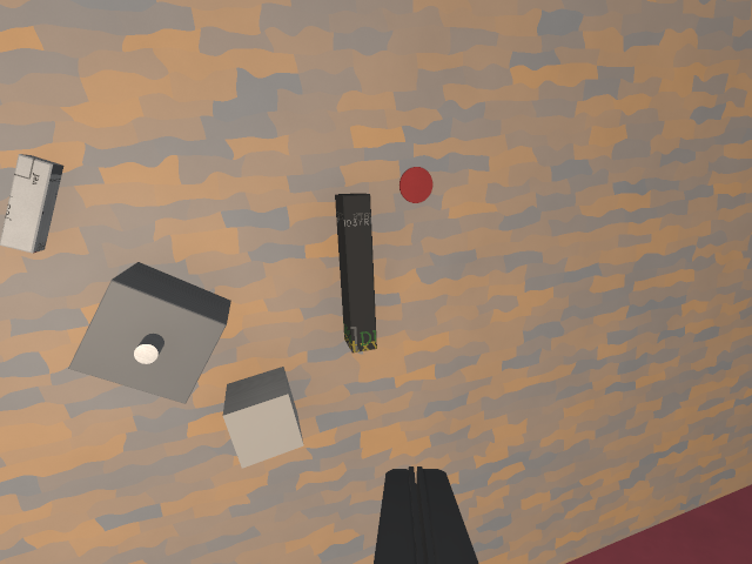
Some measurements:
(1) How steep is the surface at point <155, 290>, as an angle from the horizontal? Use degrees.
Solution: 89°
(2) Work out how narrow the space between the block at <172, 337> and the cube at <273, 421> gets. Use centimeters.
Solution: 2.4 cm
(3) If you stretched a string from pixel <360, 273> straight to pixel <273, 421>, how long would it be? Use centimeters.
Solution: 11.1 cm
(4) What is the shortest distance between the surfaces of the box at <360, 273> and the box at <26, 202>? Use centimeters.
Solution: 15.6 cm
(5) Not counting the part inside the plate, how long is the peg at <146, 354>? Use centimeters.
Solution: 1.5 cm
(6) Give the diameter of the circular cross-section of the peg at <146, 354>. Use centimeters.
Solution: 1.1 cm
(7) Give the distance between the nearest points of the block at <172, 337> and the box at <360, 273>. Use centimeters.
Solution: 7.6 cm
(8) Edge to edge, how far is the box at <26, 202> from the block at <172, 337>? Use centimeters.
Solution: 4.6 cm
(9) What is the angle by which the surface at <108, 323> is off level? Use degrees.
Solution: 0°
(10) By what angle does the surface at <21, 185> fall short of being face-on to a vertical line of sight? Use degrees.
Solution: 0°
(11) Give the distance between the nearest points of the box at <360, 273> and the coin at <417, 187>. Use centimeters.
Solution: 3.0 cm
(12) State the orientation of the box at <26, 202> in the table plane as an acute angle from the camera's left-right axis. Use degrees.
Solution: 70°
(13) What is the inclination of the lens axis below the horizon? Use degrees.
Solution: 68°
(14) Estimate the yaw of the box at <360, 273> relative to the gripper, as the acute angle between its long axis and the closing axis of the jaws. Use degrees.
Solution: 88°
